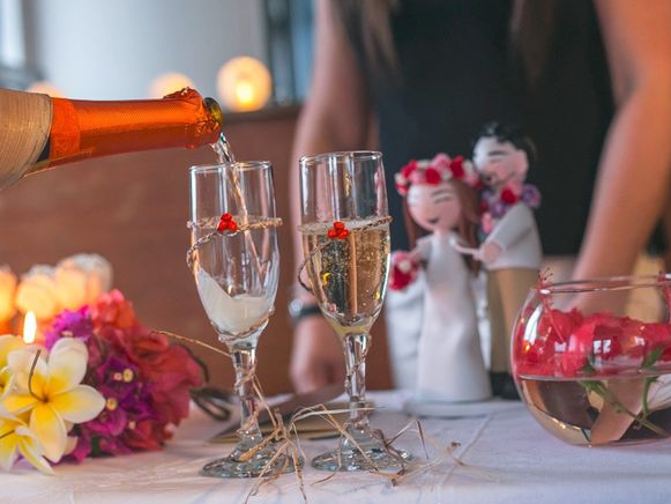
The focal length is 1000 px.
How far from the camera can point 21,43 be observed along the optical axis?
221 inches

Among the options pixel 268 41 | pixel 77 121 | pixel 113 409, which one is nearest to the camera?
pixel 77 121

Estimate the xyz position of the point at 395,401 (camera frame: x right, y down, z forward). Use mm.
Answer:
(58, 143, 956)

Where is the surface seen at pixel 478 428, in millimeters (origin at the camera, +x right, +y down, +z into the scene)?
(110, 135, 766)

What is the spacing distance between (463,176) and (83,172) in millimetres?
1423

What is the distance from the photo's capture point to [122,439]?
30.2 inches

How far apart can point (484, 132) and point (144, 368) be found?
361 millimetres

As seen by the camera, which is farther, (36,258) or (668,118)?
(36,258)

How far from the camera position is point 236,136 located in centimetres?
203

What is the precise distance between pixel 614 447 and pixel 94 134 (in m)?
0.39

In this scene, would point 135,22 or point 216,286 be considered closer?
point 216,286

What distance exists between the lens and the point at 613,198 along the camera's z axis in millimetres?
1174

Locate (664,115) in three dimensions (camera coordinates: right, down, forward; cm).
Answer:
(40, -17, 120)

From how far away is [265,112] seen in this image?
2.02 m

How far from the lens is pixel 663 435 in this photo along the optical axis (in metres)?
0.63

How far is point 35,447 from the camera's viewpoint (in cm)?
69

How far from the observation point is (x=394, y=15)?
4.41ft

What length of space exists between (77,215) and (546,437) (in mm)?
1625

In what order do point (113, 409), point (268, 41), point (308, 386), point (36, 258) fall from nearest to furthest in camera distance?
1. point (113, 409)
2. point (308, 386)
3. point (36, 258)
4. point (268, 41)

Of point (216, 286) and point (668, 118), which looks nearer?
point (216, 286)

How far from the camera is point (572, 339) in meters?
0.62

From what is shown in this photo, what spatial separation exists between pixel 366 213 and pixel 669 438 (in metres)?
0.24

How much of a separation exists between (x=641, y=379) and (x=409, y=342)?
0.61 m
